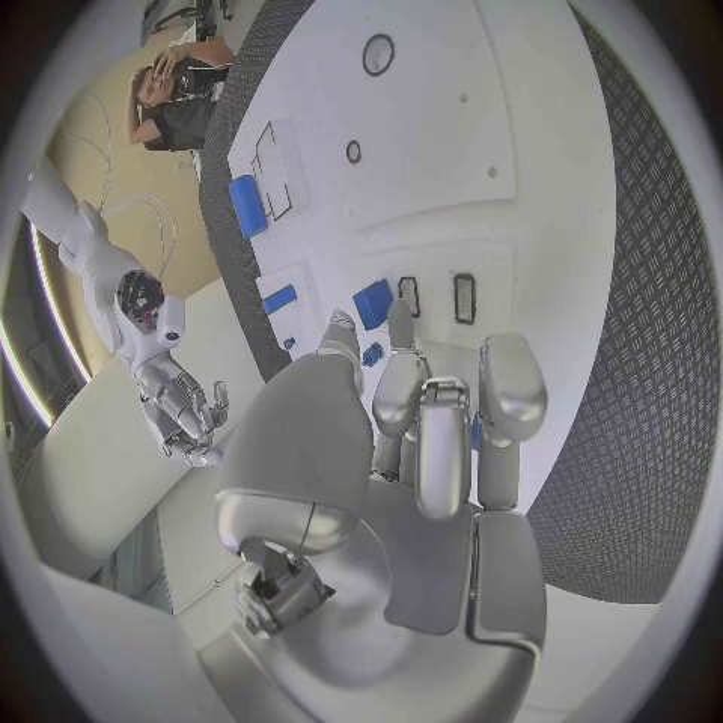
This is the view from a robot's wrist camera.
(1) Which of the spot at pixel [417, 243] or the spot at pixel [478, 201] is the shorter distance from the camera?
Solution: spot at pixel [478, 201]
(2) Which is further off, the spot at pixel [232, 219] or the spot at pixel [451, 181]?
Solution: spot at pixel [232, 219]
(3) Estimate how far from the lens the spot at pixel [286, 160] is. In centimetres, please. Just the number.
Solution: 13
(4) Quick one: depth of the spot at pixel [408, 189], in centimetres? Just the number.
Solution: 10
